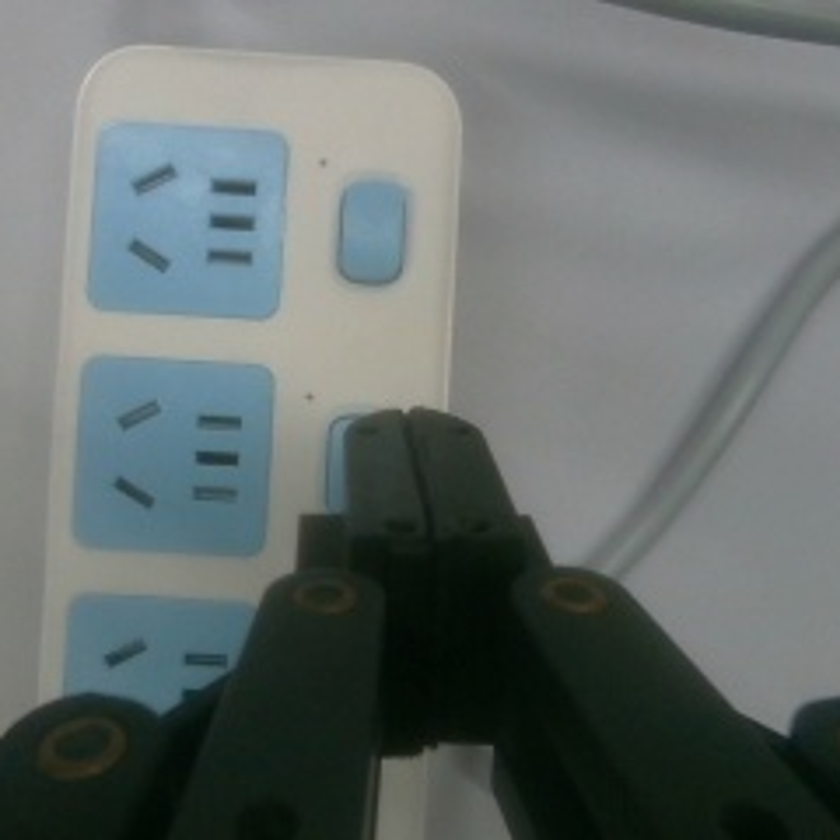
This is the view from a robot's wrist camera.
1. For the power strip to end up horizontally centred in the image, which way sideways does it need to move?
right
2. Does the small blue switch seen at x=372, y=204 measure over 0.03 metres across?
No.
